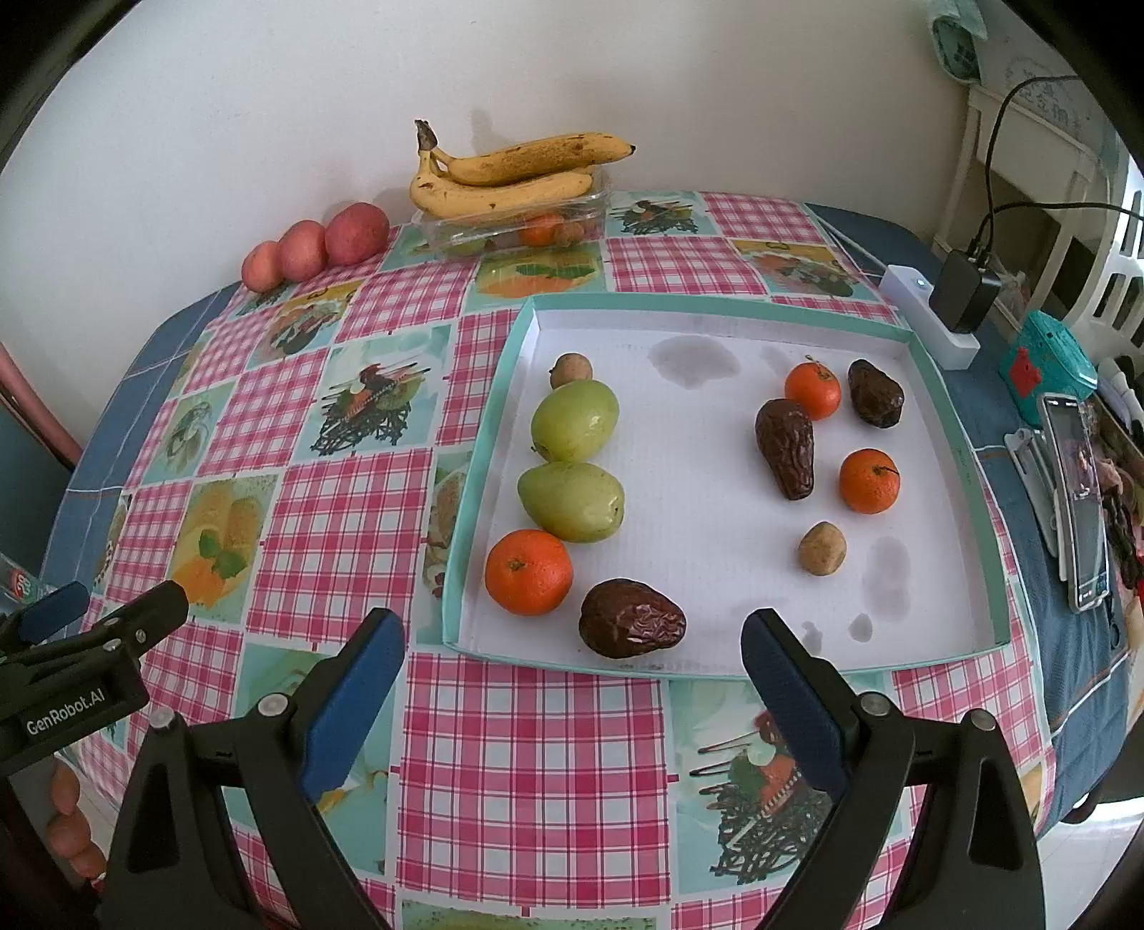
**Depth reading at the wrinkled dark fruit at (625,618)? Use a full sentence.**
In camera coordinates, the wrinkled dark fruit at (625,618) has a depth of 174 mm.

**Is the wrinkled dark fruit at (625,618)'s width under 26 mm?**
no

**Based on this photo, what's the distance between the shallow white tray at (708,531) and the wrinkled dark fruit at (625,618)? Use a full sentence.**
The distance of the shallow white tray at (708,531) from the wrinkled dark fruit at (625,618) is about 73 mm.

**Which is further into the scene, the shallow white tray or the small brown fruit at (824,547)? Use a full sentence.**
As for the shallow white tray and the small brown fruit at (824,547), the farther away is the shallow white tray.

